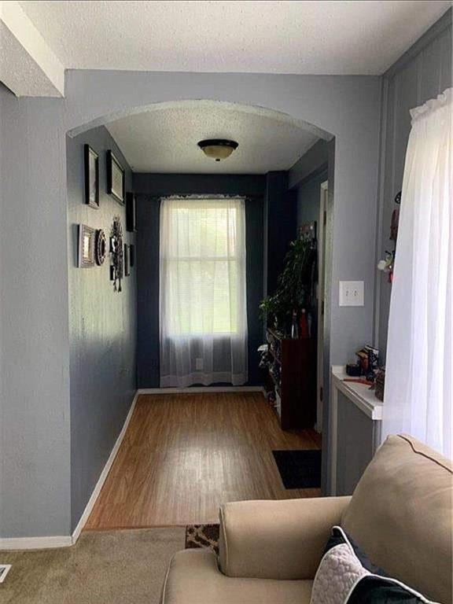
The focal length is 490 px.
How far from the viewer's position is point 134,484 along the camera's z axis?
10.6ft

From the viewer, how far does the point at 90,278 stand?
2.97 meters

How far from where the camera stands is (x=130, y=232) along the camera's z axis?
4.86 m

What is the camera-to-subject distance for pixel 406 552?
4.17ft

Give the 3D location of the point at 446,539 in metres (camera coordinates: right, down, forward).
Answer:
(0.54, 0.58, 1.20)

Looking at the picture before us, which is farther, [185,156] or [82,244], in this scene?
[185,156]

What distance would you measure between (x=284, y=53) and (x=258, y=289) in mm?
3508

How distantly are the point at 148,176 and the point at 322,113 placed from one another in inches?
123

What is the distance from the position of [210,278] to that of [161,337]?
853 mm

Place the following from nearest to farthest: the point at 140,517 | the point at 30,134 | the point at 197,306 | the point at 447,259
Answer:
the point at 447,259 < the point at 30,134 < the point at 140,517 < the point at 197,306

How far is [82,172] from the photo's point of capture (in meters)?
2.71

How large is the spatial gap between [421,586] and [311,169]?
11.1 ft

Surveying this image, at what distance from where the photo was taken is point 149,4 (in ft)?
5.64

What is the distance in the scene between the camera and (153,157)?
14.7 feet

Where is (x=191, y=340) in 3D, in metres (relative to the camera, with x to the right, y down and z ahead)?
(-0.39, 0.43, 5.46)

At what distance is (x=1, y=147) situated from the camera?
2.35 meters

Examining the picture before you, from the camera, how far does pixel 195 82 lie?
7.88 ft

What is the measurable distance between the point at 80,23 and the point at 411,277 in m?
1.62

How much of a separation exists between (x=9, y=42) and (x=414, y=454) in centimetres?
199

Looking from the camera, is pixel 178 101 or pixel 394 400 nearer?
pixel 394 400

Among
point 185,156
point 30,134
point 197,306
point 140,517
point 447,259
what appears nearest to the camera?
point 447,259

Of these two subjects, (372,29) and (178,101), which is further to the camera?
(178,101)

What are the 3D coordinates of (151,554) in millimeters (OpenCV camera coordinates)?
(-374, 1260, 2447)
